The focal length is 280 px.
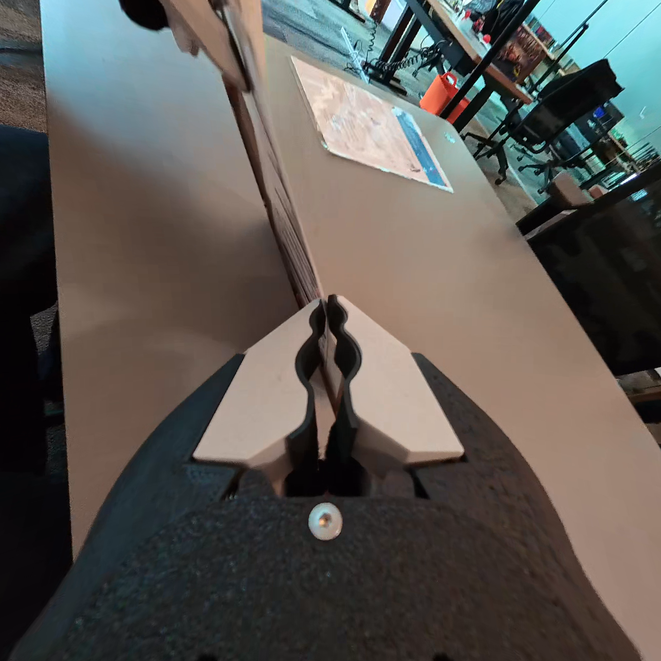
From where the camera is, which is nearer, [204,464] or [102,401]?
[204,464]

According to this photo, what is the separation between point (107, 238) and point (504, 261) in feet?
1.878

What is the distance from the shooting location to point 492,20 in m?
2.813

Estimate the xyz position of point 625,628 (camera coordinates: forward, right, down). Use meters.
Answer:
(0.272, 0.289, 0.292)

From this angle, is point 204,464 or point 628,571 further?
point 628,571

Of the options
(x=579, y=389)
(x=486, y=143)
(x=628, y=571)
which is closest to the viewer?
(x=628, y=571)

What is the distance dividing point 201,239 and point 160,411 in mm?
141

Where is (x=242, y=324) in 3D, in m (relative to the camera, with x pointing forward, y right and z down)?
(0.219, -0.070, -0.005)

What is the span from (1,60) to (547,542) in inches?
68.69

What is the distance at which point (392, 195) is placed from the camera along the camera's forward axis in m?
0.416

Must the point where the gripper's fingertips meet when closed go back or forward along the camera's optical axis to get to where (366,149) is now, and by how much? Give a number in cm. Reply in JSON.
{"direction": "forward", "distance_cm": 28.5}

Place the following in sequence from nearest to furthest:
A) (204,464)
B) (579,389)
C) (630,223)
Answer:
(204,464), (579,389), (630,223)

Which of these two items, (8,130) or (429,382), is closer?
(429,382)

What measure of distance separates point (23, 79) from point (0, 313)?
130.9cm

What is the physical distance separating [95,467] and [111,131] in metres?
0.265

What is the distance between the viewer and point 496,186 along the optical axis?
2949 millimetres

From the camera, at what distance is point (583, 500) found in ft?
1.064

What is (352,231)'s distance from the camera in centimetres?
33.5

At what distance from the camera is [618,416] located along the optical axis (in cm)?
45.8

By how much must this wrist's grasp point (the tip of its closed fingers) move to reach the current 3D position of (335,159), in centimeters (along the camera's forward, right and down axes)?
(23.3, 0.8, -22.3)

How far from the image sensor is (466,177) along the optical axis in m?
0.599

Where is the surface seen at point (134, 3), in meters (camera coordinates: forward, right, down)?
(0.179, -0.127, -0.211)

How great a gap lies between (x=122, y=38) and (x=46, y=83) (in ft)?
0.392

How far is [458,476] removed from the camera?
0.060 meters

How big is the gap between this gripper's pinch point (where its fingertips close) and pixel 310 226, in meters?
0.181

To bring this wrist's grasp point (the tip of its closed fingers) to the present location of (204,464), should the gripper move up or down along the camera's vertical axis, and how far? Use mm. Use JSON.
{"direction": "down", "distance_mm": 46}

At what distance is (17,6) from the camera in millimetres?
1060
